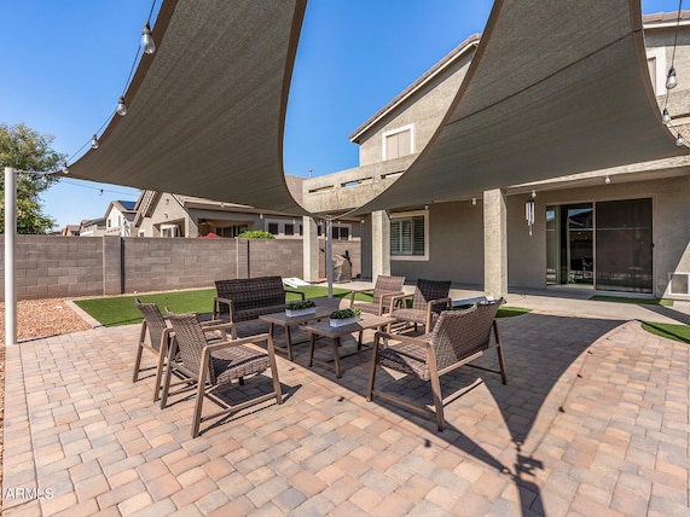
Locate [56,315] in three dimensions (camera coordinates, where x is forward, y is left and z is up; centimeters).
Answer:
(767, 609, -121)

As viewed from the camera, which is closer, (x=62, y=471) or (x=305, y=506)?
(x=305, y=506)

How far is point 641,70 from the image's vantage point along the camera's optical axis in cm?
262

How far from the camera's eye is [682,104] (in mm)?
6155

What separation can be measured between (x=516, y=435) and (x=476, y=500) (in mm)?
889

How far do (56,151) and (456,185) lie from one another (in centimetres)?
2962

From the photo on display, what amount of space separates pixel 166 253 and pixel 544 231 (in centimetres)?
1211

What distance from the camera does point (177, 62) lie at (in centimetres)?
272

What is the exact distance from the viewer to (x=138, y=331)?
20.5 feet

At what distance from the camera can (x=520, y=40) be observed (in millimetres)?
2431

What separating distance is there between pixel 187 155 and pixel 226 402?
3.13 metres

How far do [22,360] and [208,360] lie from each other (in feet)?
11.9

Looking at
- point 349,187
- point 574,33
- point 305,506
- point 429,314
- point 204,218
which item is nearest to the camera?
point 305,506

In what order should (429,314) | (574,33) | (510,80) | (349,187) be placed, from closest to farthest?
(574,33), (510,80), (429,314), (349,187)

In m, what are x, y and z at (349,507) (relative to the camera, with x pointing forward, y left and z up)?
(1.97, -0.03, -1.38)

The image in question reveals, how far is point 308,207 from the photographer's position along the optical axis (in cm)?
1382

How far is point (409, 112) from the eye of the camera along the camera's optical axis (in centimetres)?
1275

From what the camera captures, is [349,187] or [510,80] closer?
[510,80]

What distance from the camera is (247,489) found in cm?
215

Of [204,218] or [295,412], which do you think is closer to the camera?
[295,412]

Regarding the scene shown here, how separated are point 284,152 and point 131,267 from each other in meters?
9.27

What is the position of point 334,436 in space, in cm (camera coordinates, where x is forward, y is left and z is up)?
(272, 8, -136)

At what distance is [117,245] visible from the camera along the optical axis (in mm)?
10975
